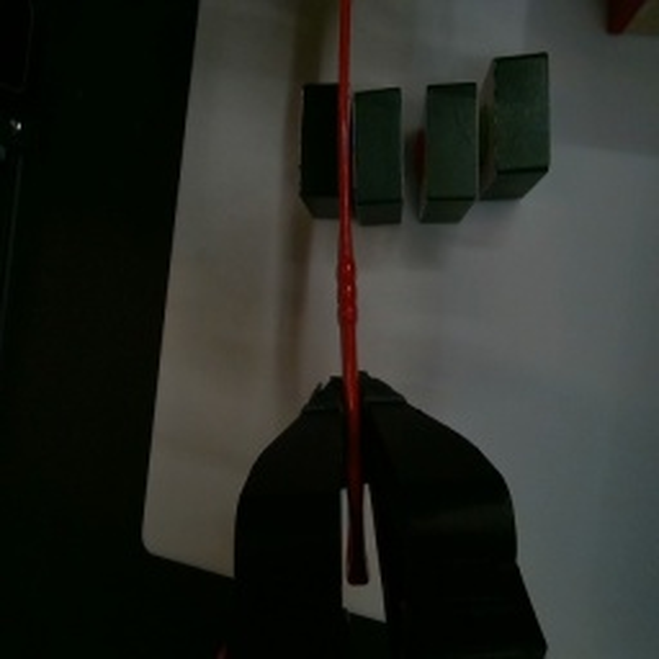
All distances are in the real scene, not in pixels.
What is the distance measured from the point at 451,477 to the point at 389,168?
11.6 centimetres

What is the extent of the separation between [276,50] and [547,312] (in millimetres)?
173

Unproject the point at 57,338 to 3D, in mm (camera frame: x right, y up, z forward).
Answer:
(-158, -3, 230)

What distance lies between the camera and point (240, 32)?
0.715 feet

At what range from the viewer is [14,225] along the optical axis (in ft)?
0.770

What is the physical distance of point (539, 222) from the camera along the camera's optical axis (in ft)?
0.644

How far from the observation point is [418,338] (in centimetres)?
20.3

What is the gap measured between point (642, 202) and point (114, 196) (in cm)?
27.5

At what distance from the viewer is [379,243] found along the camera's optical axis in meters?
0.206

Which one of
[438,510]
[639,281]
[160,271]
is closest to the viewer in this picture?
[438,510]

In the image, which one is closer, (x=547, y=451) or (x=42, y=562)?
(x=547, y=451)

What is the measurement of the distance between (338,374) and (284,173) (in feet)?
0.277

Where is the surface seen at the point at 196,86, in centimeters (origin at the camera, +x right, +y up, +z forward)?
(-7.5, 10.1, 22.1)

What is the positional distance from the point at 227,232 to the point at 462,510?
0.583ft

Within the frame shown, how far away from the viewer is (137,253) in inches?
8.83

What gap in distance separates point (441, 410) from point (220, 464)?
0.118 meters

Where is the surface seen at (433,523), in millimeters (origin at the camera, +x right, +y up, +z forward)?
(18, -26, 71)

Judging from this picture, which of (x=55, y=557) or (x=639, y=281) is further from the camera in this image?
(x=55, y=557)

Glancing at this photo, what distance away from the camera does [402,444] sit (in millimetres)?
88

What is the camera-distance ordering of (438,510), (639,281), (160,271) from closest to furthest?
(438,510) → (639,281) → (160,271)

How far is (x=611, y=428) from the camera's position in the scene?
0.191m

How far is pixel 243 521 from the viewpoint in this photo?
71mm
